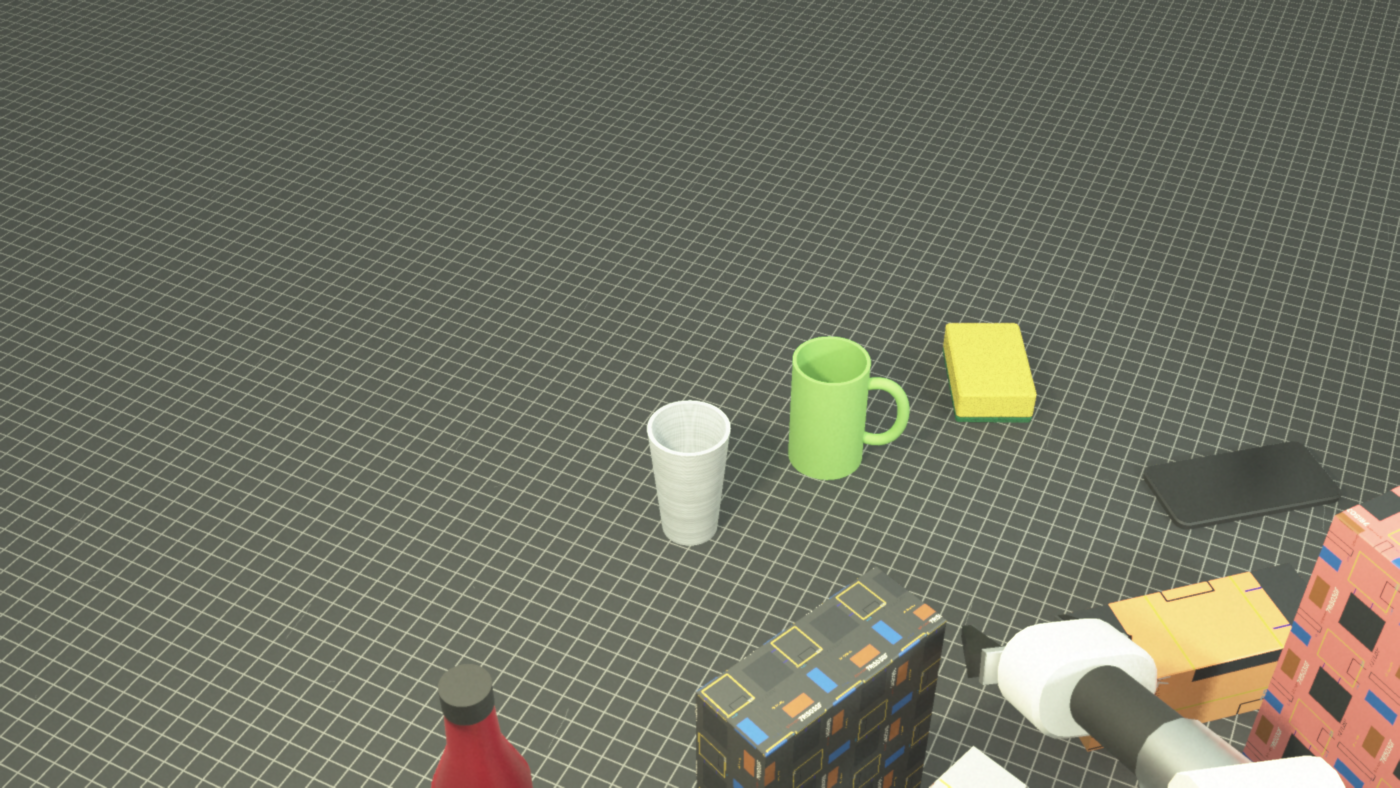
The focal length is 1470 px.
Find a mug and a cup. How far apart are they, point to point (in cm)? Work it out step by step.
Mug: at (835, 408), depth ≈ 122.7 cm
Cup: at (689, 473), depth ≈ 115.6 cm
Offset across the image ≈ 13.2 cm
Depth offset = 122.7 - 115.6 = 7.1 cm
Distance = sqrt(offset across the image^2 + depth offset^2) = sqrt(13.2^2 + 7.1^2) = 15.0 cm
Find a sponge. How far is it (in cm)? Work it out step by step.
Pixel: (988, 373)
Edge pixels: (947, 373), (1030, 373)
Apparent size = 1030 - 947 = 83 px
Physical size ≈ 7.5 cm
Distance = focal length * physical size / apparent size = 1470 * 7.5 / 83 = 132.8 cm
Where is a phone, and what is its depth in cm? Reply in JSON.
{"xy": [1240, 485], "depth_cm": 126.1}
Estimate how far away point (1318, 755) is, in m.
0.921
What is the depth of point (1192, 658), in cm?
103.7
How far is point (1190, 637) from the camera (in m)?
1.052
